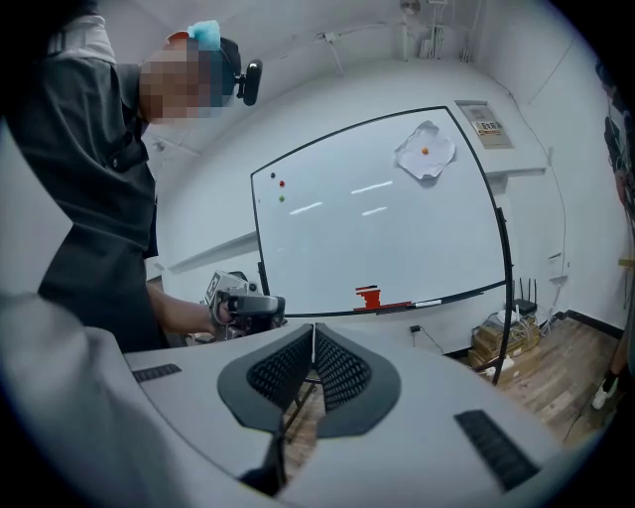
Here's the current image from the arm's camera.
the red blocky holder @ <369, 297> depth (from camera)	63.1 centimeters.
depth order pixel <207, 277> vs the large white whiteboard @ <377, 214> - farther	Pixel <207, 277>.
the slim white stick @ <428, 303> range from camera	51.3 centimeters.
